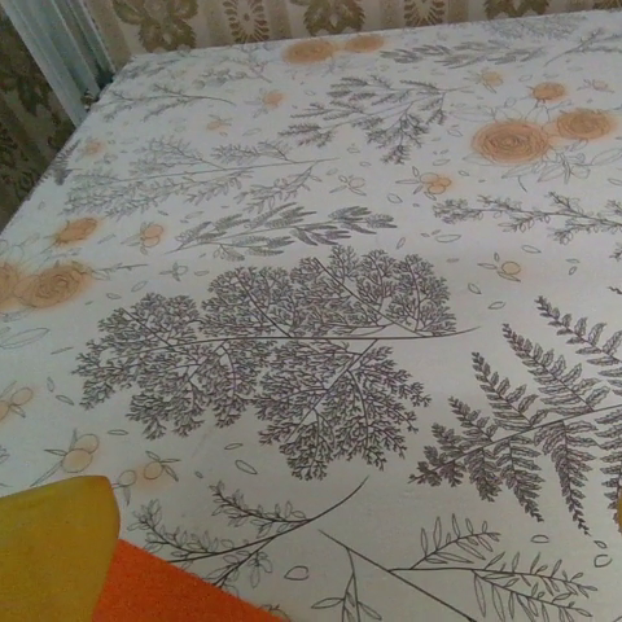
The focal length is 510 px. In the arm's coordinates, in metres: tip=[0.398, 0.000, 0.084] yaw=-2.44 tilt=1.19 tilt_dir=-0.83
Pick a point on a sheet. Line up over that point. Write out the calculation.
Sheet: pixel (184, 590)
Going straight down, the gripper lands at: (391, 588)
Gap right in the picture ≈ -0.062 m
Gap up in the picture ≈ 0.001 m
Picture right, in the arm's axes = (cos(yaw), sin(yaw)) = (cos(-2.44), sin(-2.44)) = (-0.764, -0.645)
Picture up, in the arm's axes = (-sin(yaw), cos(yaw)) = (0.645, -0.764)
Move = gap right × picture right + gap up × picture up = -0.062 × (-0.764, -0.645) + 0.001 × (0.645, -0.764) = (0.048, 0.039) m
Goal = tip + move = (0.398, 0.000) + (0.048, 0.039) = (0.446, 0.039) m
Length of the move = √(0.048² + 0.039²) = 0.062 m
Lined up before moving (within 0.02 m)? 0.062 ≥ 0.02, so no
